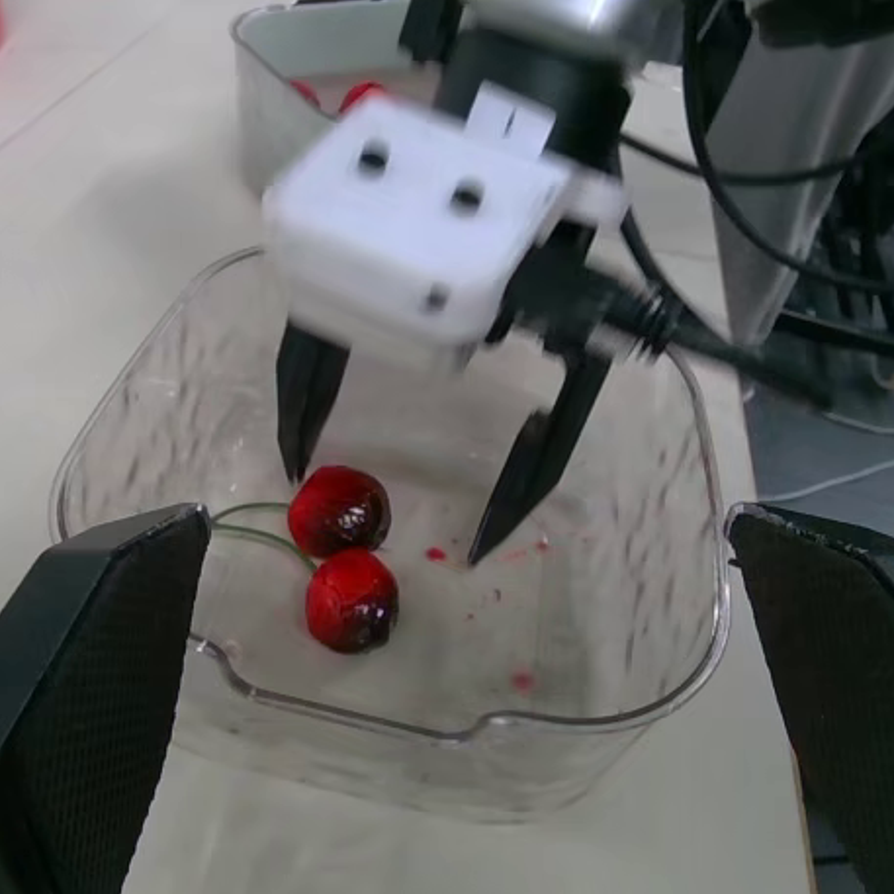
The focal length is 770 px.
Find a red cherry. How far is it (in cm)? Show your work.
Pixel: (353, 593)
Edge pixels: (352, 550), (352, 652)
Size in the image = 652 - 550 = 102 px
True size: about 3.0 cm
Distance from the camera = focal length * true size / size in the image = 770 * 3.0 / 102 = 22.6 cm
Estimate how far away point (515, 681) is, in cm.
23.6
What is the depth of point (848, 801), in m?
0.074
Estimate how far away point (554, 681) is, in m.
0.239
